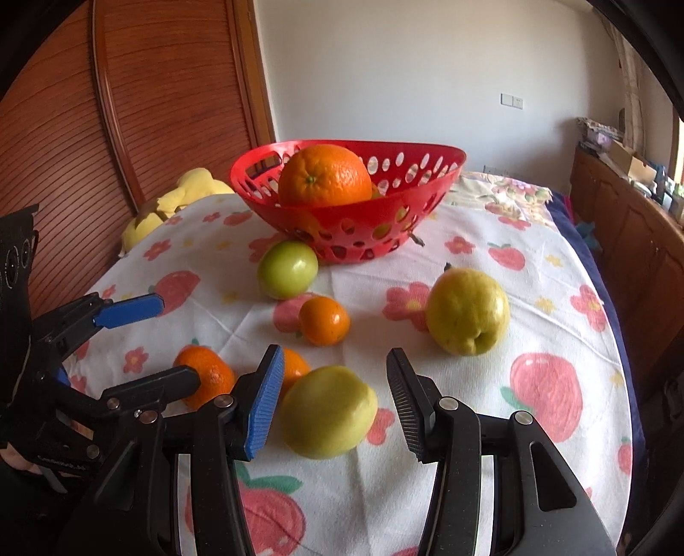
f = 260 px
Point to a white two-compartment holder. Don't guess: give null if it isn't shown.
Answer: null
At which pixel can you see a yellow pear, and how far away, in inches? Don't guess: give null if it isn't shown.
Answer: [467, 311], 5.5 inches
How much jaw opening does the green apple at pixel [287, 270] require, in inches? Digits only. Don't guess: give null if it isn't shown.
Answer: 2.1
